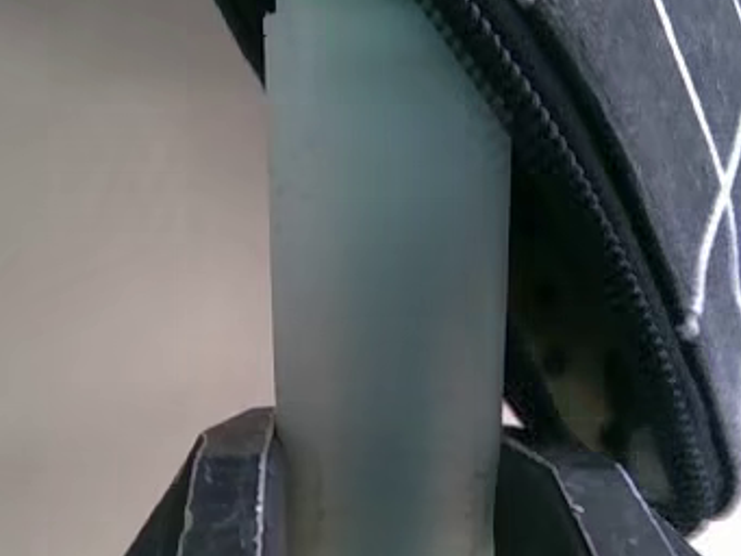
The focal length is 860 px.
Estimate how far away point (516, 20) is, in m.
0.077
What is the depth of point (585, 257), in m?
0.091
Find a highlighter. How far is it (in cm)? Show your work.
Pixel: (383, 370)
Endpoints: (277, 408), (501, 402)
Size in pixels = √((501 − 277)² + (408 − 402)²) = 224 px
True size ≈ 2.3 cm
Distance from the camera = focal length × true size ÷ size in pixels = 860 × 2.3 ÷ 224 = 8.8 cm
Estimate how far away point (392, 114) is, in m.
0.080
